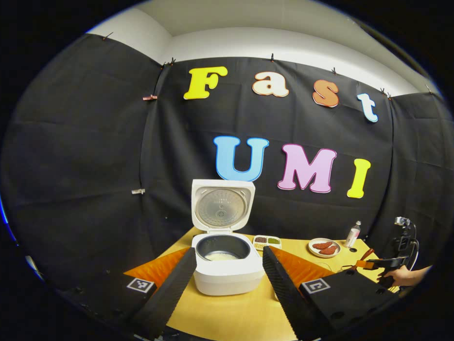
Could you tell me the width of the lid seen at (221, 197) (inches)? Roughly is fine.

9 in.

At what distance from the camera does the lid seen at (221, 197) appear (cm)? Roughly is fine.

60 cm.

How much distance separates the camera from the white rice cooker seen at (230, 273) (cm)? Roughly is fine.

35 cm.

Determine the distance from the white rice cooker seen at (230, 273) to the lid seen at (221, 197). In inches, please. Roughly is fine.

13 in.

